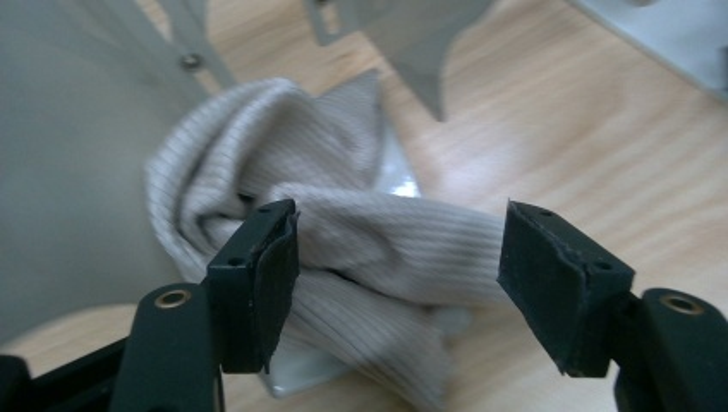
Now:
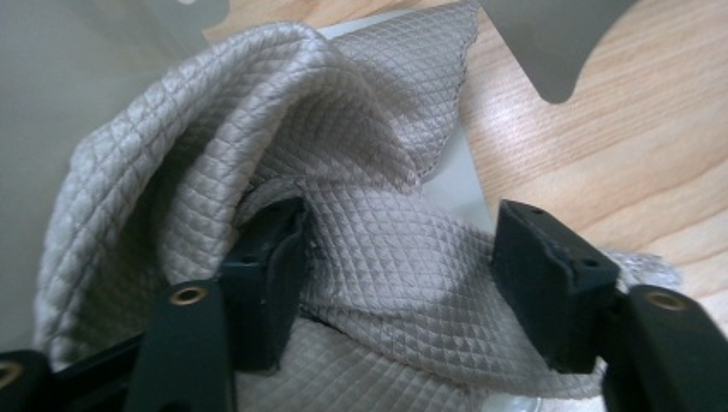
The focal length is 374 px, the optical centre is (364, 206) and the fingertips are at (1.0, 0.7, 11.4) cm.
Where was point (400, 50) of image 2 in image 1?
[338, 111]
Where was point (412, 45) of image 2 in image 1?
[344, 107]
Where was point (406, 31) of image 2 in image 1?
[336, 99]
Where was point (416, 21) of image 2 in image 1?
[340, 91]
